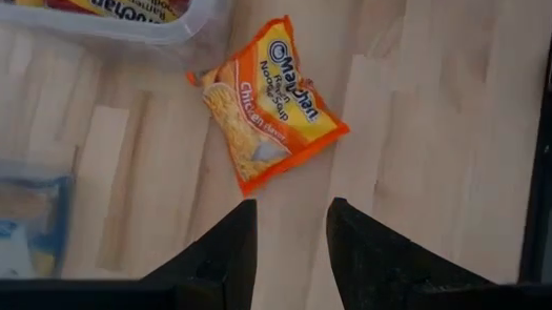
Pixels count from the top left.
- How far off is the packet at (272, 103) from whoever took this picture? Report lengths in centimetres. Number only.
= 32.8
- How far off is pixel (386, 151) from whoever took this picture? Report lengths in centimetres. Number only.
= 36.7
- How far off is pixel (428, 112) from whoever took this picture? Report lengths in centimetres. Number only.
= 36.9
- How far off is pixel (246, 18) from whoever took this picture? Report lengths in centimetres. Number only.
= 38.4
